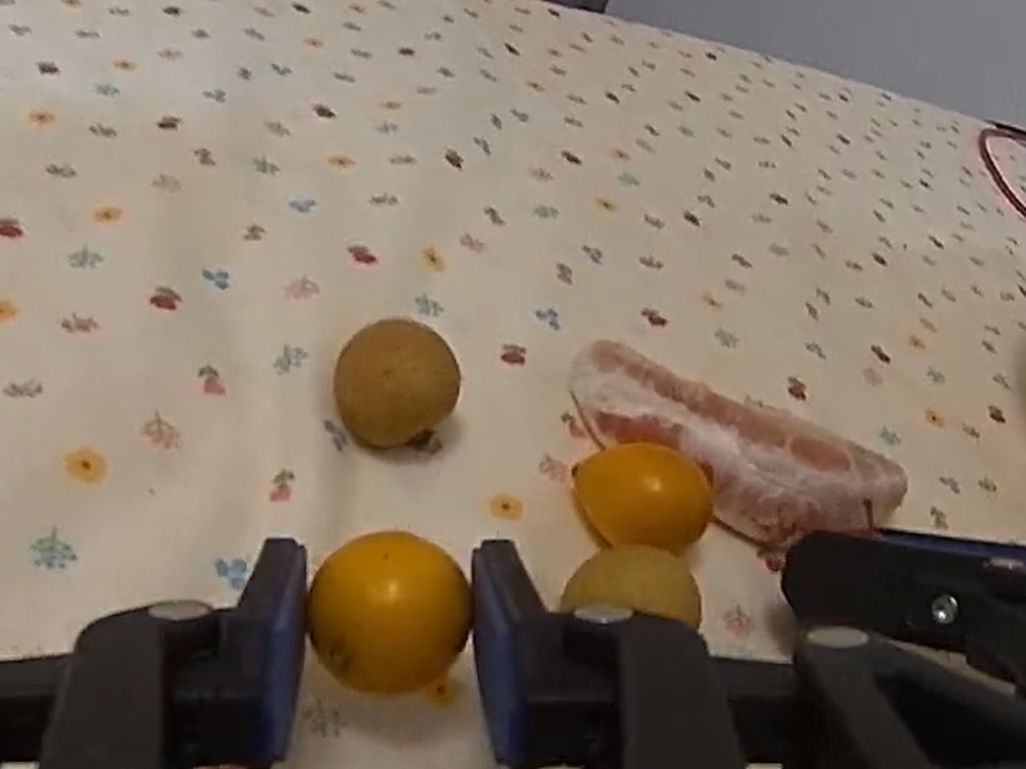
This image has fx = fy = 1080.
[request] Give your best guess for how wide the kiwi at (396,367) is.
[reply] 2.7 cm
[request] the depth at the kiwi at (396,367)?
[reply] 21.6 cm
